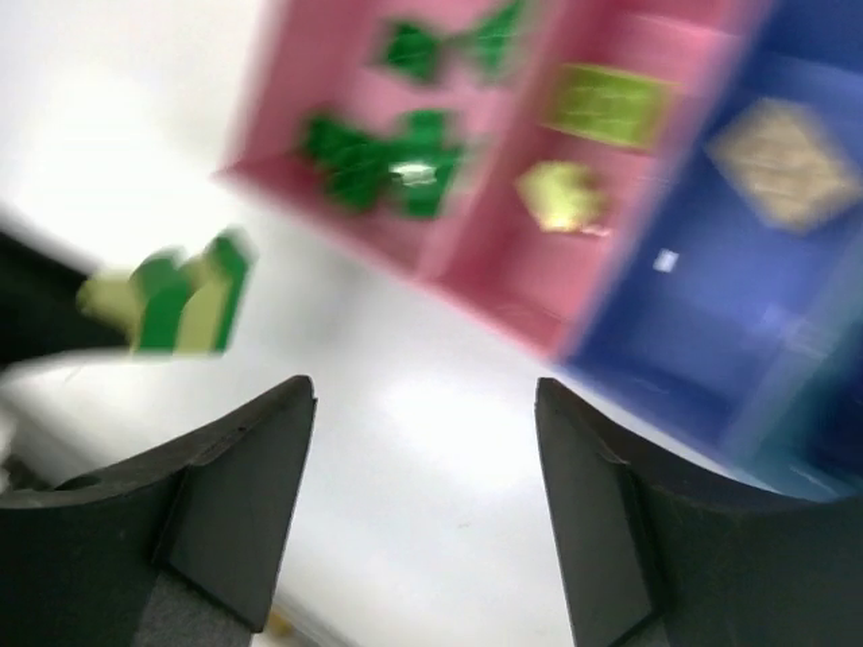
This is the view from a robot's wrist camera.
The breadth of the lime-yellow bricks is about 3.4 centimetres.
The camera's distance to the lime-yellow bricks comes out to 25.9 centimetres.
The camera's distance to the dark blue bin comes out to 27.0 centimetres.
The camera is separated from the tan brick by 23.5 centimetres.
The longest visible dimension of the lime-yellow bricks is 5.2 centimetres.
